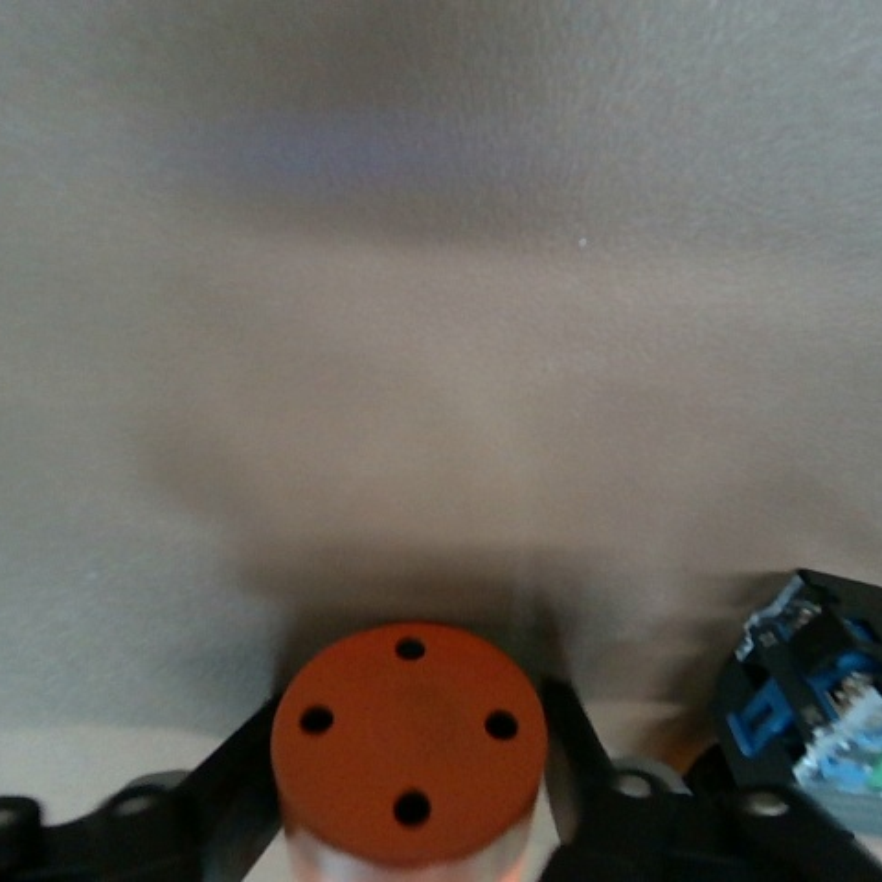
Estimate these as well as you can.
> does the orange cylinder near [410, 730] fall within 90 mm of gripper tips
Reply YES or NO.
YES
